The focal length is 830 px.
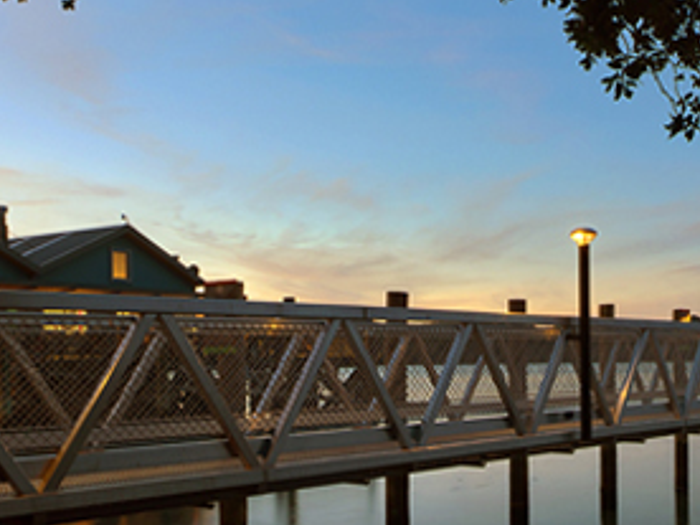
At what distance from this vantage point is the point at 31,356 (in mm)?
6333

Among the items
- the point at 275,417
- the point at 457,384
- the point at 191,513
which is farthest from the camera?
the point at 191,513

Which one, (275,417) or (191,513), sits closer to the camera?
(275,417)

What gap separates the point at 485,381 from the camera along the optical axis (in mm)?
12252

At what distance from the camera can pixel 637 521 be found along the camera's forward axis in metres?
20.0

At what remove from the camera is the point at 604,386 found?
10.5 meters

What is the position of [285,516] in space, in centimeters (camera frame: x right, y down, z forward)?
(-169, 682, 2186)

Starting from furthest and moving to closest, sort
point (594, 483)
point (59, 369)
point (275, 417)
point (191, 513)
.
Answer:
point (594, 483) → point (191, 513) → point (275, 417) → point (59, 369)

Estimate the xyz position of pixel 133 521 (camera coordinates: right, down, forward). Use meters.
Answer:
(-5.27, 6.43, 20.53)

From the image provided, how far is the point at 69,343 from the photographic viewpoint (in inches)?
241

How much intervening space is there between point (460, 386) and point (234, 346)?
377cm

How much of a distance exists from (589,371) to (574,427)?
30.6 inches

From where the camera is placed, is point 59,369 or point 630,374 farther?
point 630,374

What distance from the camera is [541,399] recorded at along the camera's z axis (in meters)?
9.24

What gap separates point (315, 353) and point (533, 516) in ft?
53.6

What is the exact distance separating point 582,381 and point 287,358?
4272 millimetres

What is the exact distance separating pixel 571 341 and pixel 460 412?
5.49 ft

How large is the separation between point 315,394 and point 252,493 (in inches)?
97.3

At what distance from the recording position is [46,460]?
5.94 meters

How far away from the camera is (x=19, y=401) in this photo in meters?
6.96

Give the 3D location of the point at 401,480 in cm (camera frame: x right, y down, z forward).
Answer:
(102, 421, 1554)

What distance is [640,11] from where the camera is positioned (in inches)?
262

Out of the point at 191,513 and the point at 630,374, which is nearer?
the point at 630,374
